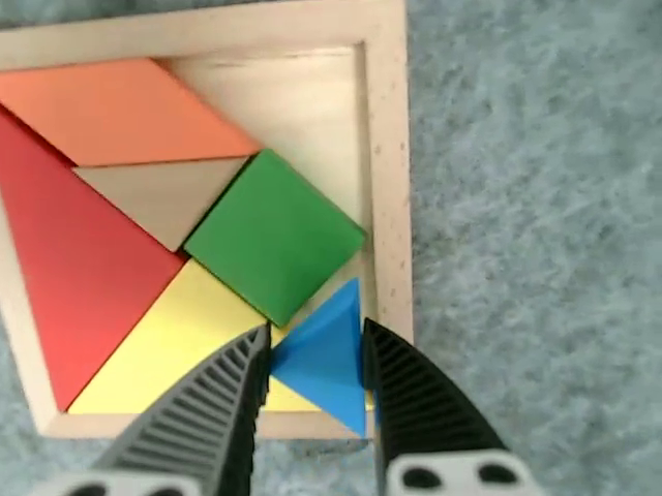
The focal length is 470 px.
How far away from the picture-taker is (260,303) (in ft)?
0.437

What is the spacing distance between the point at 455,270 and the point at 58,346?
123 mm

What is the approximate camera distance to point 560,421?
0.152 meters

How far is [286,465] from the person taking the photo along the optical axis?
6.51 inches

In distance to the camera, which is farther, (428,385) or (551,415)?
(551,415)

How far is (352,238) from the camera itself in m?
0.126

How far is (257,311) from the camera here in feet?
0.447

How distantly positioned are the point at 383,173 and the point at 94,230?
8.1 cm

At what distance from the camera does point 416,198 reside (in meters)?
0.129

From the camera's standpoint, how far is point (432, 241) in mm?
133

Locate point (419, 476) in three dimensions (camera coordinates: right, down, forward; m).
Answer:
(0.014, 0.035, 0.074)

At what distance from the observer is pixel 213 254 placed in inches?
5.08

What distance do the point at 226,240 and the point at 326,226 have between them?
28 millimetres

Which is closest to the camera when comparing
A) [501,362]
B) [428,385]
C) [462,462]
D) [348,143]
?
[462,462]

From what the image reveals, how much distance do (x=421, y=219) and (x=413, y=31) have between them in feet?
0.157

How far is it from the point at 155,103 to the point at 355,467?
0.434 ft

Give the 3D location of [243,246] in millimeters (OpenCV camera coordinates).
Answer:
(-24, -1, 128)

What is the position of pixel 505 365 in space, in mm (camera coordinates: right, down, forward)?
(54, 35, 146)

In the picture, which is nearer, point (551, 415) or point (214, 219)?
point (214, 219)

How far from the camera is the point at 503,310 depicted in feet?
0.456

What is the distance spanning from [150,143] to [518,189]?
9.8cm

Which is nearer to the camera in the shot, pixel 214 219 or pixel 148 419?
pixel 148 419

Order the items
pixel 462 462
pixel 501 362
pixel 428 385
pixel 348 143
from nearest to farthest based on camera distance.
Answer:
pixel 462 462
pixel 428 385
pixel 348 143
pixel 501 362
